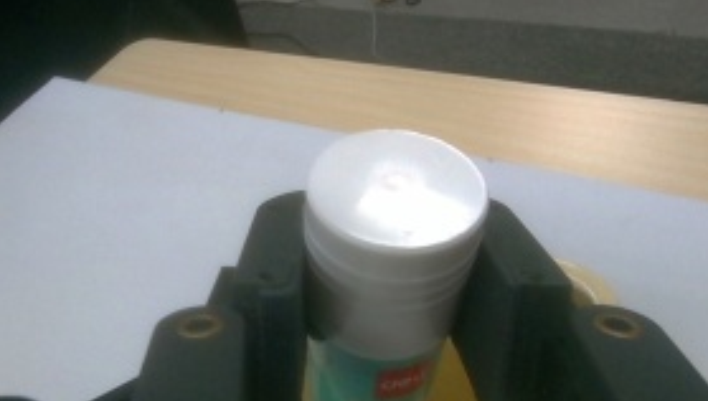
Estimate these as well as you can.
Could you estimate how far the glue stick seen at 389,275 is from the camera (centimetres)? Reply in plain English.
About 7.9 centimetres from the camera.
Could you estimate how far the surface at 216,166 is from the camera (centimetres)? Reply in plain English.
About 36.4 centimetres from the camera.
Could you estimate how far the surface at 374,123 is from the camera (centimetres)? Reply in plain English.
About 39.1 centimetres from the camera.
Could you estimate how far the surface at 437,62 is from the camera (centimetres)? Reply in plain English.
About 150.4 centimetres from the camera.
Could you estimate how far the surface at 544,105 is from the camera (centimetres)? Reply in plain English.
About 37.4 centimetres from the camera.
Could you estimate how far the surface at 432,62 is from the camera (centimetres)? Reply in plain English.
About 150.9 centimetres from the camera.
hey which is further back, the surface at 338,34 or the surface at 648,237
Reply in plain English.
The surface at 338,34 sits farther back.
